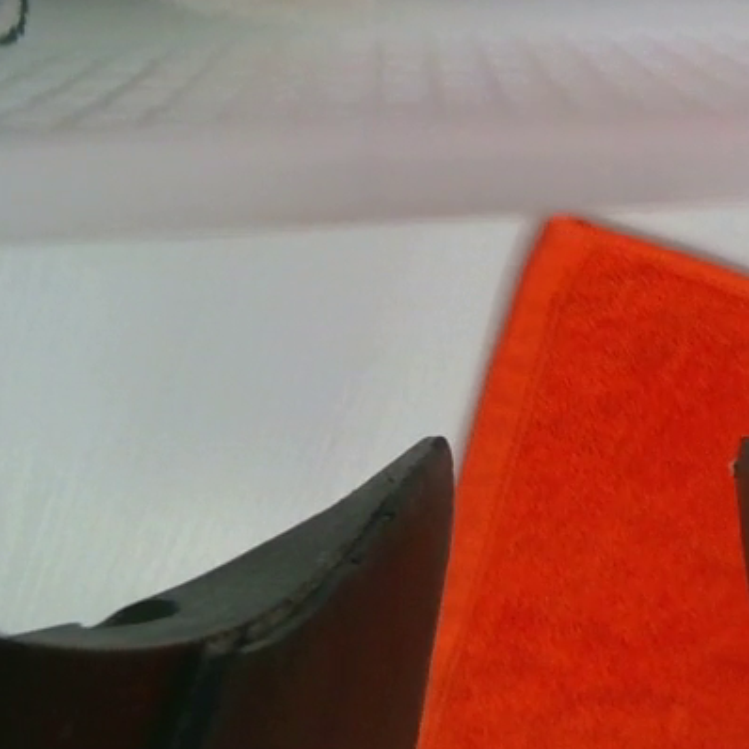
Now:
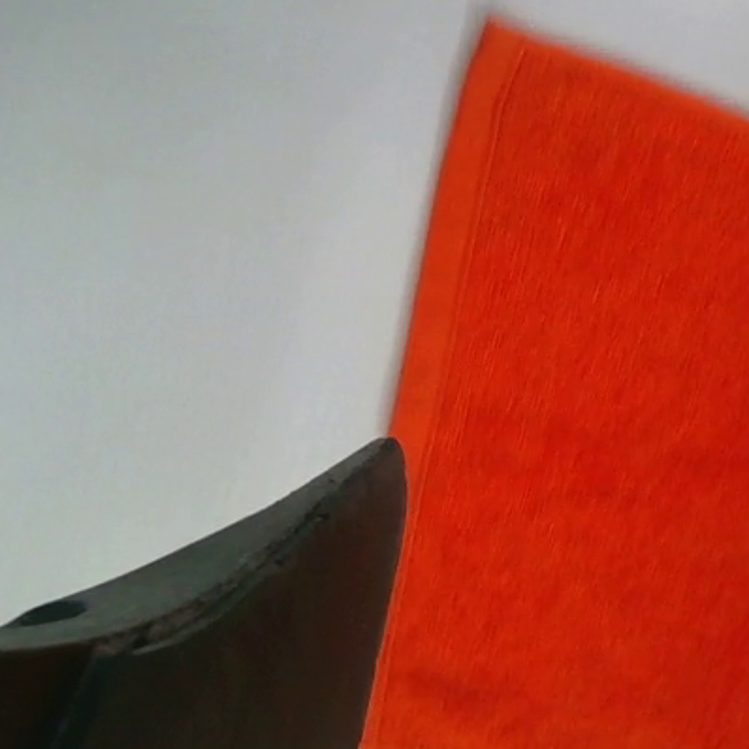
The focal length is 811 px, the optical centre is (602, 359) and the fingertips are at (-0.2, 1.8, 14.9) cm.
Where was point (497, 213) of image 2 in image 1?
[548, 416]
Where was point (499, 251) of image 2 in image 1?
[546, 455]
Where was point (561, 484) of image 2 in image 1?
[594, 685]
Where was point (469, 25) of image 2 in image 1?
[531, 224]
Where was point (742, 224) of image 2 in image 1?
out of view
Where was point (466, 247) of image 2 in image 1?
[510, 451]
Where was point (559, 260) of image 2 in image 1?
[612, 465]
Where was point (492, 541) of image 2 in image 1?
[516, 738]
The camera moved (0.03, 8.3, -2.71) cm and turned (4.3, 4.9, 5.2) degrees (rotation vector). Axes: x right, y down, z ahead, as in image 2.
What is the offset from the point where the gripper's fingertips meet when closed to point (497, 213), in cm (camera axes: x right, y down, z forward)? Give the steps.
In image 1: (548, 416)
Lens distortion: small
With the camera's turn undone = (548, 416) rotated by (-4.3, -4.9, -5.2) degrees = (485, 486)
Shift in y = 486 − 213 = 273 px
Pixels from centre = 486 − 359 = 127 px
Depth = (focal length × move down − pixels from centre × move ahead) ÷ shift = (811 × 8.3 − 127 × (-2.71)) ÷ 273 = (6731.3 − (-344.17)) ÷ 273 = 7075.47 ÷ 273 = 25.9 cm
Right of the camera = (x − centre x) × depth ÷ focal length = (497 − 602) × 25.9 ÷ 811 = -3.4 cm
Down from the camera = (y − centre y) × depth ÷ focal length = (213 − 359) × 25.9 ÷ 811 = -4.7 cm
From the fingertips = (right, down, depth) − fingertips = (-3.4, -4.7, 25.9) − (-0.2, 1.8, 14.9) = (-3.2, -6.5, 11.0) cm
Between the fingers? no
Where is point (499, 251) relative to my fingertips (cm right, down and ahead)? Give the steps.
In image 1: (546, 455)
Lens distortion: small
With the camera's turn undone = (546, 455) rotated by (-4.3, -4.9, -5.2) degrees = (487, 527)
Shift in y = 527 − 251 = 276 px
Pixels from centre = 527 − 359 = 168 px
Depth = (focal length × move down − pixels from centre × move ahead) ÷ shift = (811 × 8.3 − 168 × (-2.71)) ÷ 276 = (6731.3 − (-455.28)) ÷ 276 = 7186.58 ÷ 276 = 26.0 cm
Right of the camera = (x − centre x) × depth ÷ focal length = (499 − 602) × 26.0 ÷ 811 = -3.3 cm
Down from the camera = (y − centre y) × depth ÷ focal length = (251 − 359) × 26.0 ÷ 811 = -3.5 cm
From the fingertips = (right, down, depth) − fingertips = (-3.3, -3.5, 26.0) − (-0.2, 1.8, 14.9) = (-3.1, -5.3, 11.1) cm
Between the fingers? no
